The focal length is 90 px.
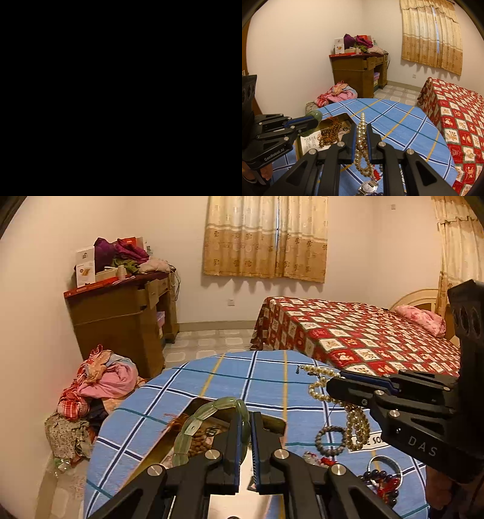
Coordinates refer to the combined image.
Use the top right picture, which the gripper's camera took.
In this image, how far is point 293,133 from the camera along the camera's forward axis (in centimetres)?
9.8

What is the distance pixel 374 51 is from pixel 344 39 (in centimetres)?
52.3

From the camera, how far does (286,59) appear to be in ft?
2.333

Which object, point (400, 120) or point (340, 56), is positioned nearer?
point (400, 120)

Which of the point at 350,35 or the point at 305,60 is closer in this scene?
the point at 305,60

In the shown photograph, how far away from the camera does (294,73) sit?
2.858ft

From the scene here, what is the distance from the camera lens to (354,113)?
38.1 cm

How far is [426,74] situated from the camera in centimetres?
158.7

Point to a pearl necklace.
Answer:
[361,150]

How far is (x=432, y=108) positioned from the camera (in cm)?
57.0

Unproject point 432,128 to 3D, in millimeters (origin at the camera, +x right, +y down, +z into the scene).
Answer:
(271, 97, 257)

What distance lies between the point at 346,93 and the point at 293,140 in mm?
1189

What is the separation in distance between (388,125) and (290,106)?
1163 millimetres

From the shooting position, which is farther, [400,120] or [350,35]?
[350,35]

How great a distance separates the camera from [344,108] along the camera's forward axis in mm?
408

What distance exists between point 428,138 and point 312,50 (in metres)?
1.394

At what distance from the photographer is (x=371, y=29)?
1693 mm

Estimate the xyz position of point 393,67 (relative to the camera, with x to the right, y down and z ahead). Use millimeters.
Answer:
(776, -840, 1957)
